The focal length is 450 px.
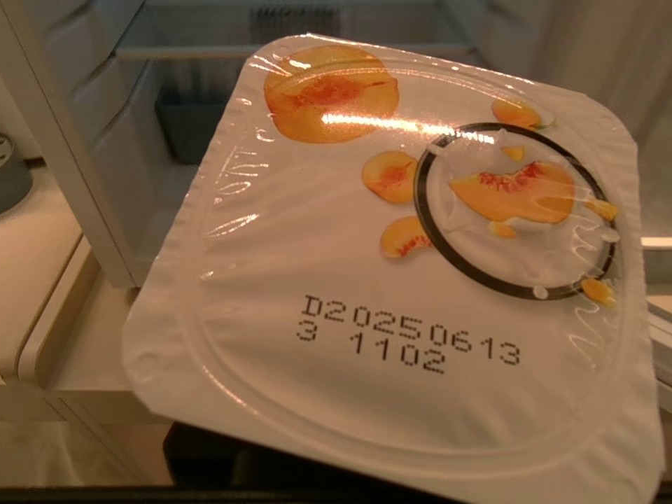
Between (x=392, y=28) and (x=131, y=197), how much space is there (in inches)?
12.55

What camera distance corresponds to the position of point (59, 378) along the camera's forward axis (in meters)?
0.395

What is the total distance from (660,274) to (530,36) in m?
0.323

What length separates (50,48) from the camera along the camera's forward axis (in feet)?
0.943

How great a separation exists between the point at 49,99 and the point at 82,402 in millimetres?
261

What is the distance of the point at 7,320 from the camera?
43.0 cm

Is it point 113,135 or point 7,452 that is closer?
point 113,135

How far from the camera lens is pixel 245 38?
489mm

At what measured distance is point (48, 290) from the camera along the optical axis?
42.6 cm

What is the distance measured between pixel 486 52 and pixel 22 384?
469 millimetres

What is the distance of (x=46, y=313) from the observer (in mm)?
408

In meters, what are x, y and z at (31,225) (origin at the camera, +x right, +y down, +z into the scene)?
(-0.352, -0.030, 0.522)

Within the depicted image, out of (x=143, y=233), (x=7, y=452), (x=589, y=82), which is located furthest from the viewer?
(x=7, y=452)

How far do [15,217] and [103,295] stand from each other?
0.600 feet

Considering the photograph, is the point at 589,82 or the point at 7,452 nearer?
the point at 589,82

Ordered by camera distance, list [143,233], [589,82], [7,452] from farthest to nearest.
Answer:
1. [7,452]
2. [143,233]
3. [589,82]

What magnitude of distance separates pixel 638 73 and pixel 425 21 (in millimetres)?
289

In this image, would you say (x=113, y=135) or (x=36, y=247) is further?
(x=36, y=247)

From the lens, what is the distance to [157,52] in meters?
0.369

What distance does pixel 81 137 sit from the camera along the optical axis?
12.86 inches

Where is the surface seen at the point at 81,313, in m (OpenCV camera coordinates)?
(-0.248, 0.060, 0.440)

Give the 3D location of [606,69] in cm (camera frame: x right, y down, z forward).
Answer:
(14.4, -9.7, 23.9)

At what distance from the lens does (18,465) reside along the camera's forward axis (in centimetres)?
73.6
